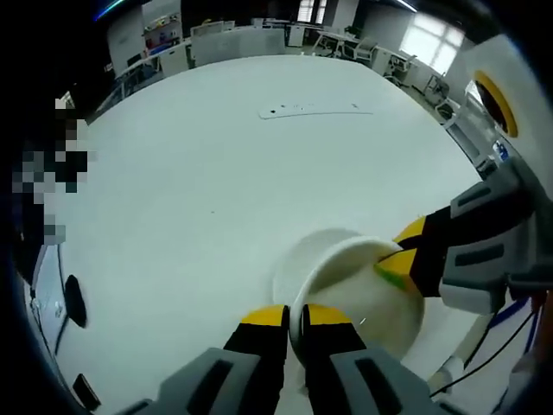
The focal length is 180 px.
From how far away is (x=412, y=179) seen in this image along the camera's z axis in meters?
0.304

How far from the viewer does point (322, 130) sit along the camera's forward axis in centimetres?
32.7

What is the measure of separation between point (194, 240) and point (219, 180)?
0.098 metres

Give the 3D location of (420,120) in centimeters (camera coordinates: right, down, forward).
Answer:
(45.9, -36.1, 45.3)

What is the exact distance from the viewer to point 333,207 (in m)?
0.254

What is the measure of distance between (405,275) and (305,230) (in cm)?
15.3

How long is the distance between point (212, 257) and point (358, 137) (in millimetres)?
345

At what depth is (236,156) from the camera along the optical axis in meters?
0.278

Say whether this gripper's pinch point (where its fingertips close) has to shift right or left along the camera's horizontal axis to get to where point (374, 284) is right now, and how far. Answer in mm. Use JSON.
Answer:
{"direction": "right", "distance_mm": 63}

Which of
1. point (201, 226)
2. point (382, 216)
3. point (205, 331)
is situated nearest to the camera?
point (205, 331)

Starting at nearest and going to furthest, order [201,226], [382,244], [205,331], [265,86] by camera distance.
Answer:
[382,244]
[205,331]
[201,226]
[265,86]

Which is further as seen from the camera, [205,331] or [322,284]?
[205,331]

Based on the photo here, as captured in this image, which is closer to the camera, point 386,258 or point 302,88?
point 386,258

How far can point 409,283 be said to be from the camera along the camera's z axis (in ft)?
0.301

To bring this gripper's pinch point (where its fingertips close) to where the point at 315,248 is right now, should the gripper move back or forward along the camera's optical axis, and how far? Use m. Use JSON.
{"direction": "forward", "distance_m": 0.091}

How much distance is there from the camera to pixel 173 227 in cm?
21.7

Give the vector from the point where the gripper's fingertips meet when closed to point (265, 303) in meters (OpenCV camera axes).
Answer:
(-0.026, 0.043, 0.068)

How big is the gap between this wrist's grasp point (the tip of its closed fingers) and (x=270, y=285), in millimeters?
85

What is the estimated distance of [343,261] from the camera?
0.110 metres

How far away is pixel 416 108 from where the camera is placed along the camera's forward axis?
20.02 inches

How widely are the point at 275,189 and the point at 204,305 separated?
181 mm

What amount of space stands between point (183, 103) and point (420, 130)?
70.4 cm

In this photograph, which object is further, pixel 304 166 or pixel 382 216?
pixel 304 166

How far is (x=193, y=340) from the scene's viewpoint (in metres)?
0.161

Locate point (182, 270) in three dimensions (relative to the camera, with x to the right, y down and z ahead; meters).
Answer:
(-0.137, 0.060, 0.196)

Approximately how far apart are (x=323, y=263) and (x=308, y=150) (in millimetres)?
245

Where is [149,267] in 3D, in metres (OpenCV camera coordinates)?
(-0.193, 0.062, 0.189)
